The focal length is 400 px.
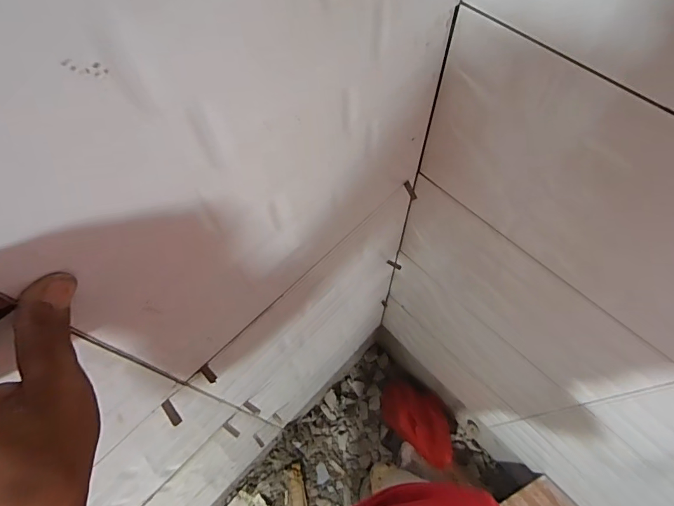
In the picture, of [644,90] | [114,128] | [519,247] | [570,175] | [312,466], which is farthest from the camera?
[312,466]

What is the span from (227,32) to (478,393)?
104.0 cm

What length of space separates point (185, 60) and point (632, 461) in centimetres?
86.3

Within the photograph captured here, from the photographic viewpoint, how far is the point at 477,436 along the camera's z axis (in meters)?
1.330

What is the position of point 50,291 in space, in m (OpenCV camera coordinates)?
(-0.153, 0.020, 0.223)

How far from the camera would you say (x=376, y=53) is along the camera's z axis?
0.304 meters

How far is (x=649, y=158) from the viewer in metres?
0.320

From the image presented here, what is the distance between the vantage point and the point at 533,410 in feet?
2.784

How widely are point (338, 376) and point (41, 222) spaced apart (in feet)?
4.580

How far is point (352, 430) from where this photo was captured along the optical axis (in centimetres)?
141.9

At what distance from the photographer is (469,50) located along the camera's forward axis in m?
0.372

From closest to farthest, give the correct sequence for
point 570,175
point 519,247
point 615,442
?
point 570,175 → point 519,247 → point 615,442

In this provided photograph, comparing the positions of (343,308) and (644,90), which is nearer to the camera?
(644,90)

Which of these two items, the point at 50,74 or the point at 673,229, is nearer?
the point at 50,74

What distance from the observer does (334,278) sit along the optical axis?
61.2cm

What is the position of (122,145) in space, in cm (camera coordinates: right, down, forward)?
(-10.7, -5.5, 20.2)

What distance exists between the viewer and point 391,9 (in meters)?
0.284

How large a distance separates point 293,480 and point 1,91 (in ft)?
4.572

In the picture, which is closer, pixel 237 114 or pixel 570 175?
pixel 237 114

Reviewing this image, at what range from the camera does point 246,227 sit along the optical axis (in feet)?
1.108

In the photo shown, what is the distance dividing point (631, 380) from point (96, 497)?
26.49 inches

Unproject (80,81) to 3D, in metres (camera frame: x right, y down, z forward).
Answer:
(-0.108, -0.073, 0.168)

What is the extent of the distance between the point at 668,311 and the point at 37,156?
541 millimetres
